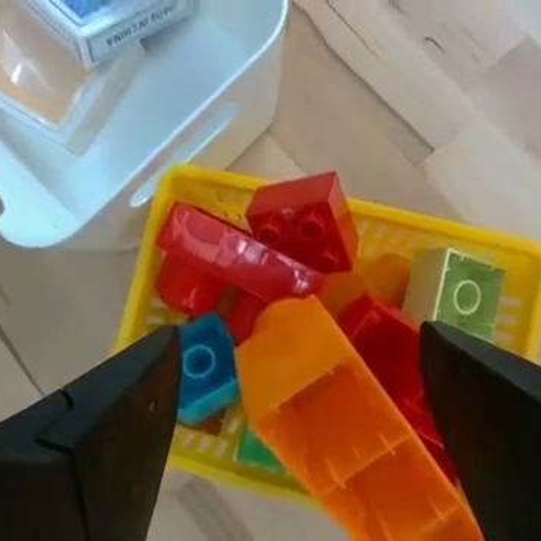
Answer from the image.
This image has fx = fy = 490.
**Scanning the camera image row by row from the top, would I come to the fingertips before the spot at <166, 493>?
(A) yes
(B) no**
(A) yes

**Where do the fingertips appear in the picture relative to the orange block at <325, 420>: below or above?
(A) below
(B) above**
(B) above

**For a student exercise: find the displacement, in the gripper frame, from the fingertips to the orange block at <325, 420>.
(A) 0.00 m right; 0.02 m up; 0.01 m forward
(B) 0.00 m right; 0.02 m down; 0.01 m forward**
(B) 0.00 m right; 0.02 m down; 0.01 m forward

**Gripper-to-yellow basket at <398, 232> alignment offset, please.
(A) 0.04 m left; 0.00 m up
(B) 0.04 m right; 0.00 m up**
(B) 0.04 m right; 0.00 m up

